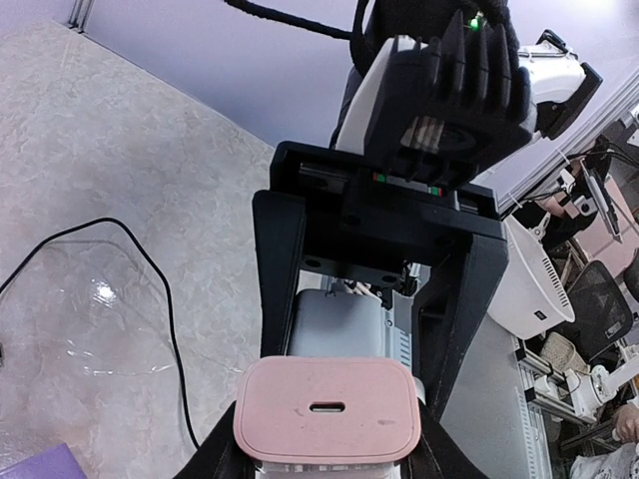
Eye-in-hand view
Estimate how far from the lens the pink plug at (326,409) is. Around 3.0 in
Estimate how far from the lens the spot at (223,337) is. Around 13.7 in
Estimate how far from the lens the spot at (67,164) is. Around 13.5 in
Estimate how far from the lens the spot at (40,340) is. Around 8.9 in
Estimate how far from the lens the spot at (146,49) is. Around 23.6 in
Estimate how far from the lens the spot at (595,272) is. Around 55.5 in
